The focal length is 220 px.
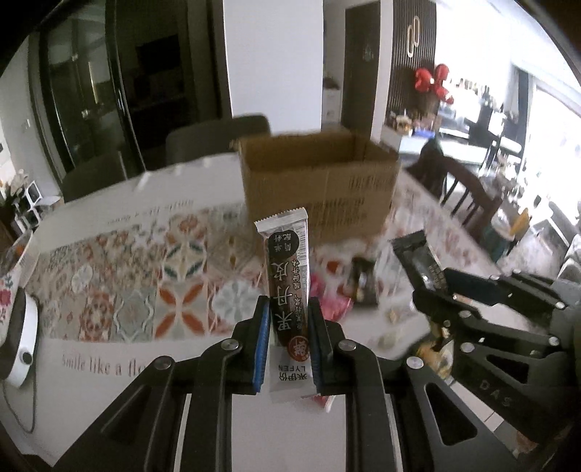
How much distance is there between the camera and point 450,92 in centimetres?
153.5

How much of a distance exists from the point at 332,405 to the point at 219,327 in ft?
0.57

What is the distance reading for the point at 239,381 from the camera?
2.48 inches

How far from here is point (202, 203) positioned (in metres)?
0.47

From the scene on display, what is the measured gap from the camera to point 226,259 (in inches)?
14.11

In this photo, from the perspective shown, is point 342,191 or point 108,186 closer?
point 342,191

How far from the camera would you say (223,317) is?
0.29 m

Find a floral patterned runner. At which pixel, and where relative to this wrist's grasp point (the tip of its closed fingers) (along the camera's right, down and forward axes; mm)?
(138, 290), offset (-254, 39, 182)

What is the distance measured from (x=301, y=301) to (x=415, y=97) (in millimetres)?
2939

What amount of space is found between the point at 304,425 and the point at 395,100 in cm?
282.7

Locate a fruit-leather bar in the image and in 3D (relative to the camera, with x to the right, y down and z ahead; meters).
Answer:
(286,275), at (-0.001, 0.014, 0.110)

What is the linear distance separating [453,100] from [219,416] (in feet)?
9.67

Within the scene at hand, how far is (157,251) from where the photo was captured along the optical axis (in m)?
0.38

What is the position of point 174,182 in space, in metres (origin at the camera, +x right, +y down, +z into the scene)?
(-0.320, -0.182, 0.554)

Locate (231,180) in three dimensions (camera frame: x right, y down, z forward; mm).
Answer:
(-142, -168, 535)

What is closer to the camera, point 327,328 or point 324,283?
point 327,328

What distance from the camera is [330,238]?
0.36 meters

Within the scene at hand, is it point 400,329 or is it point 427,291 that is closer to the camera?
point 427,291

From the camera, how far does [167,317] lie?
0.28 meters
